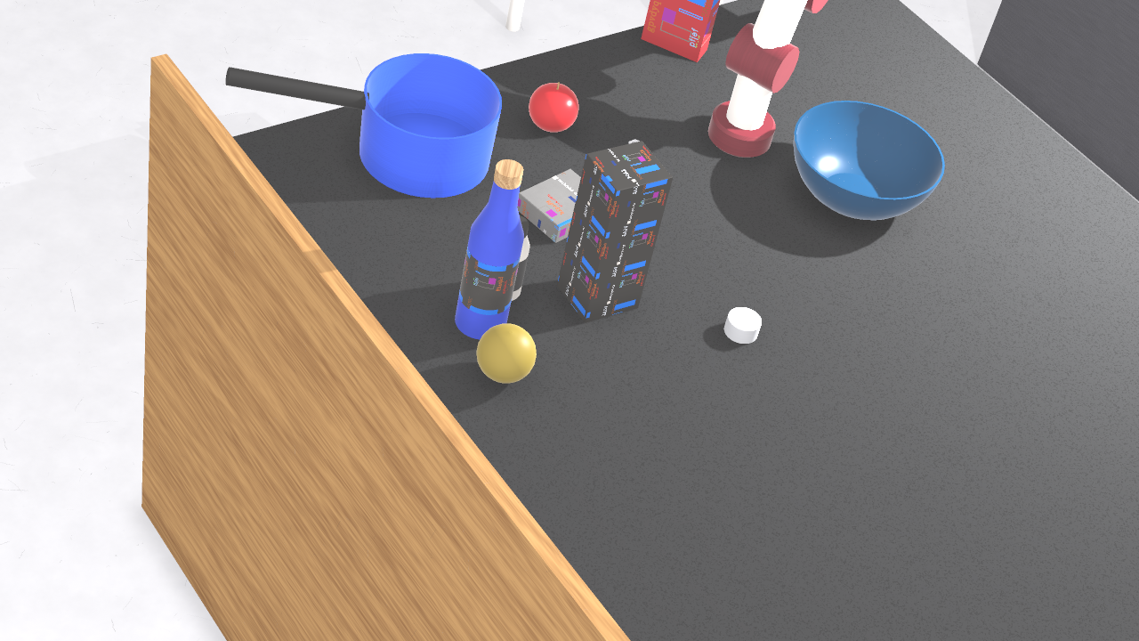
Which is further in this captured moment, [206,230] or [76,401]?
[76,401]

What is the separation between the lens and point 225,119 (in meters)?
3.430

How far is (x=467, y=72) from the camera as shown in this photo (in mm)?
2395

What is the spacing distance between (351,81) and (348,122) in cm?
117.8

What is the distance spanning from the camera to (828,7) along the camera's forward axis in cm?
279.8

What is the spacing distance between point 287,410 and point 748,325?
1.794 ft

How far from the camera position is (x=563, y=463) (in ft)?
6.762

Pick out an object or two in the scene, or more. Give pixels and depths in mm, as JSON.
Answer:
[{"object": "bottle", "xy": [492, 256], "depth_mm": 2088}, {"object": "bowl", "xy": [866, 159], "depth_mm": 2521}]

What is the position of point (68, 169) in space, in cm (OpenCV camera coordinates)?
(-86.0, -25.9, 326.4)

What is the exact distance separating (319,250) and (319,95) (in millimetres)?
330

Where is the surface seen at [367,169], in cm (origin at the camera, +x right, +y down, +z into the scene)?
(-25.1, -18.7, 235.7)

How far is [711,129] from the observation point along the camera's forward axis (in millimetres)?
2508

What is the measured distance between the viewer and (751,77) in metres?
2.428

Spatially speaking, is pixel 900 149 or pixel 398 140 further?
pixel 900 149

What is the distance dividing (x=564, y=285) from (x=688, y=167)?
1.038 feet

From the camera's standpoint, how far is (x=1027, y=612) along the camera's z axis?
2020mm

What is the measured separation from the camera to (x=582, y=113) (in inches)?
98.96

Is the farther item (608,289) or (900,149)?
(900,149)
